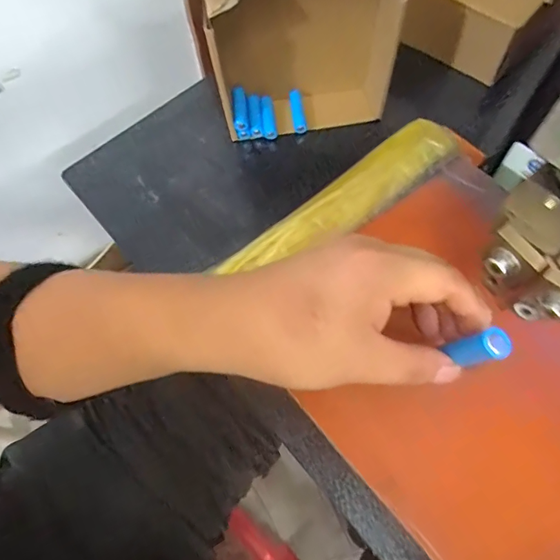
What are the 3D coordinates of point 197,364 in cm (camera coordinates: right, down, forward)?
(-4.2, 4.3, 21.6)

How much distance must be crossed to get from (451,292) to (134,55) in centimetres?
80.1

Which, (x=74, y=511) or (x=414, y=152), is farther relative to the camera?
(x=74, y=511)

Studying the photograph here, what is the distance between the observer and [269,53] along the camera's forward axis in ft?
1.466

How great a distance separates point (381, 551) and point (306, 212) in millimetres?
249

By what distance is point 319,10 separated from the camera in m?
0.413

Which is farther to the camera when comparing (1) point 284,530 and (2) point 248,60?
(1) point 284,530

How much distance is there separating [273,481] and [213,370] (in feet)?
2.745

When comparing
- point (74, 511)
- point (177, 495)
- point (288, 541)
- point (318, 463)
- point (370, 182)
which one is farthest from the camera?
point (288, 541)

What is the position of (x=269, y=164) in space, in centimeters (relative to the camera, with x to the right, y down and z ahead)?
(-1.2, -12.5, 46.5)

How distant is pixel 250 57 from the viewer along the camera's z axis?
1.452 feet

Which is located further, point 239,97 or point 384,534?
point 239,97

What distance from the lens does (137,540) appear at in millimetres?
406

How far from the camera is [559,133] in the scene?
0.487 feet

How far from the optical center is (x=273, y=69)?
0.465m

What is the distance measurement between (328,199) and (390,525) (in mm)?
243

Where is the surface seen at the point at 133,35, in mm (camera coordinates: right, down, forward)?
(-255, -426, 747)

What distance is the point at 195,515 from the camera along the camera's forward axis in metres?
0.442

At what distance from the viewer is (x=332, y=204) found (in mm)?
291

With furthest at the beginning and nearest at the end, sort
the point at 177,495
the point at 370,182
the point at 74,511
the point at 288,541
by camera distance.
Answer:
1. the point at 288,541
2. the point at 177,495
3. the point at 74,511
4. the point at 370,182

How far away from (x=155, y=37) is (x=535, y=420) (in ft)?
2.689

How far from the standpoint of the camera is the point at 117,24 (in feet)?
2.342

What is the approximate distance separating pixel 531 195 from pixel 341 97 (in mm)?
335
